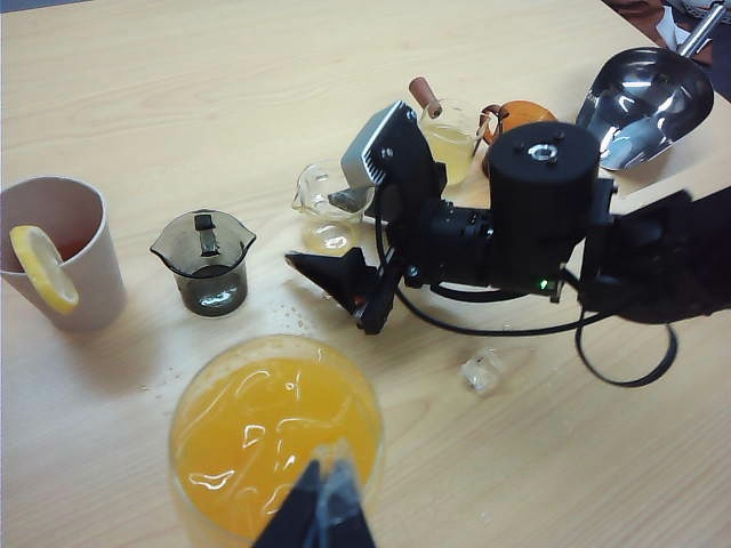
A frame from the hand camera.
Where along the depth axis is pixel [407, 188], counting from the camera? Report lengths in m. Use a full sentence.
From the lens, pixel [407, 188] is about 0.321 metres away.
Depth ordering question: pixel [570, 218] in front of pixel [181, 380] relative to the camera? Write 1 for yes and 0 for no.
1
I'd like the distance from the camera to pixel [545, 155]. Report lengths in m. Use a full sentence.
Relative to the camera, pixel [545, 155] sits at a depth of 0.273 metres.
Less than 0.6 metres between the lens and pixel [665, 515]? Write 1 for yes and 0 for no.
1
